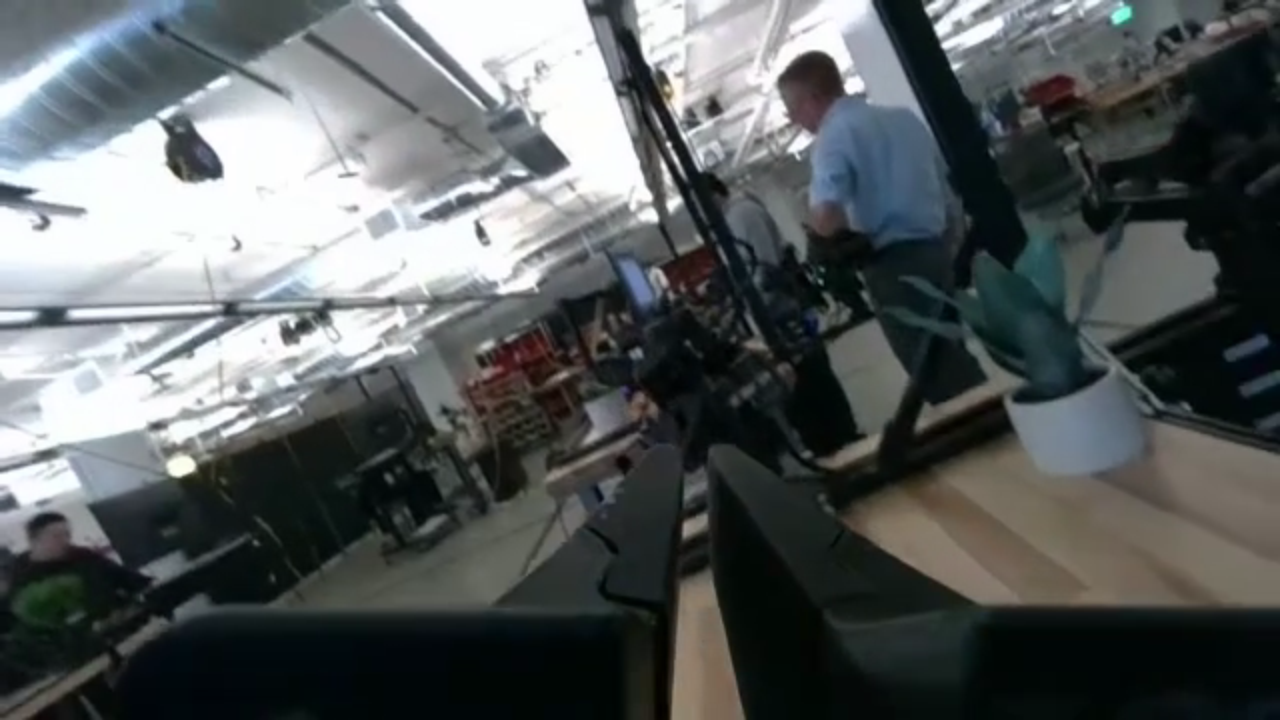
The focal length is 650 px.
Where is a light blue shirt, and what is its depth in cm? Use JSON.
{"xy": [877, 167], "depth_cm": 198.0}
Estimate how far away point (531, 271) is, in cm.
521.8
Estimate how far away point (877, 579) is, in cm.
6.4
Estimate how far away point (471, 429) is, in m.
5.196
